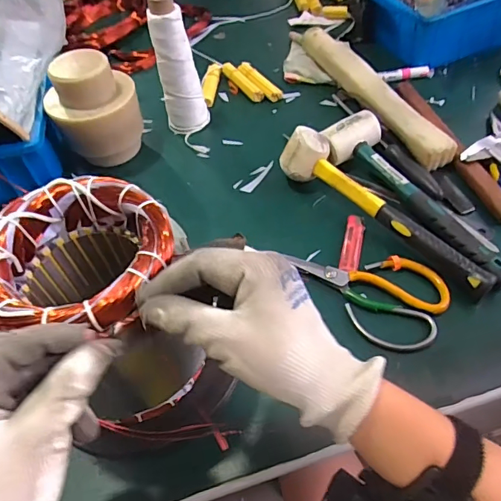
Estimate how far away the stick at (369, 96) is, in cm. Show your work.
Opposite edges: (304, 32), (449, 162)
Real span: about 27.5 cm
Apparent span = sqrt((449 - 304)^2 + (162 - 32)^2) = 195 px
Focal length: about 440 px
Distance from the camera = focal length * real span / apparent span = 440 * 27.5 / 195 = 62.1 cm
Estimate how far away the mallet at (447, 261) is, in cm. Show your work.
Opposite edges: (288, 140), (481, 299)
Real span: about 27.6 cm
Apparent span = sqrt((481 - 288)^2 + (299 - 140)^2) = 250 px
Distance from the camera = focal length * real span / apparent span = 440 * 27.6 / 250 = 48.6 cm
